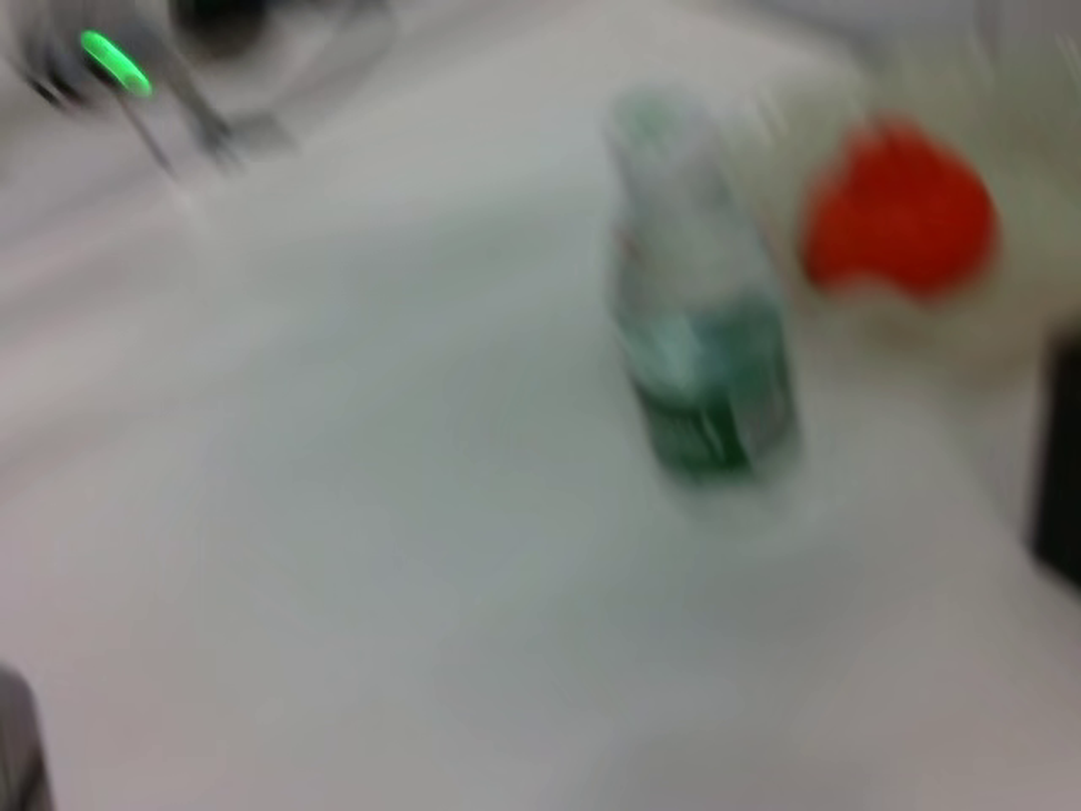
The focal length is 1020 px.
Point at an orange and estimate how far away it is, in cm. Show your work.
Location: (897, 210)
Endpoints: (808, 199), (995, 216)
Size in the image = √((995 − 808)² + (216 − 199)²) = 188 px
Actual size ≈ 8.4 cm
Depth = focal length × actual size ÷ size in the image = 1020 × 8.4 ÷ 188 = 45.6 cm
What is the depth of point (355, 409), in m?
0.538
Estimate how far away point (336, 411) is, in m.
0.541
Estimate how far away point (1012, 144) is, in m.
0.542
